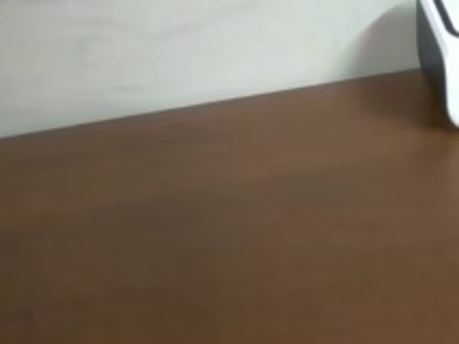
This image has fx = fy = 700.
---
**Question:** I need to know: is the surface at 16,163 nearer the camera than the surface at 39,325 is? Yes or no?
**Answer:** no

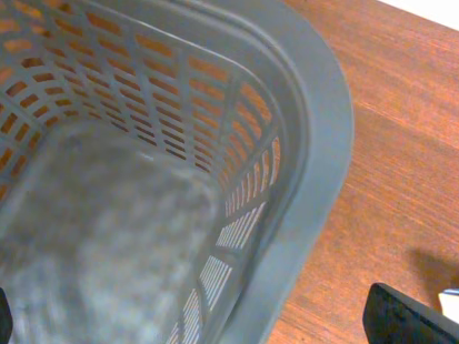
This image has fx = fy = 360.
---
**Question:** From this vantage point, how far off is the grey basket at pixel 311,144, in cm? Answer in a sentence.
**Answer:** The distance between the camera and the grey basket at pixel 311,144 comes out to 14.7 centimetres.

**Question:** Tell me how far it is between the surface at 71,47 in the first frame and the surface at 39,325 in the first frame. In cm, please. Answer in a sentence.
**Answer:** The distance of the surface at 71,47 in the first frame from the surface at 39,325 in the first frame is about 29.1 centimetres.

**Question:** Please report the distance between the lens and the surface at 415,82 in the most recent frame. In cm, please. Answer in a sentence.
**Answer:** The surface at 415,82 in the most recent frame lies at roughly 47.3 centimetres from the camera.

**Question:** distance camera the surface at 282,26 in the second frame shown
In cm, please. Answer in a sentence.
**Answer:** The surface at 282,26 in the second frame shown is at a depth of 16.0 centimetres.

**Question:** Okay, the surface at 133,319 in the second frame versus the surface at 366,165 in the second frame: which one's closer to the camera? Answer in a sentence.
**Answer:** Of the surface at 133,319 in the second frame and the surface at 366,165 in the second frame, the camera is closer to the surface at 133,319 in the second frame.

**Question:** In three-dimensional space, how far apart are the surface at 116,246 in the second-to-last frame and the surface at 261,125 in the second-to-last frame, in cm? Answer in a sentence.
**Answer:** The distance from the surface at 116,246 in the second-to-last frame to the surface at 261,125 in the second-to-last frame is 18.5 centimetres.

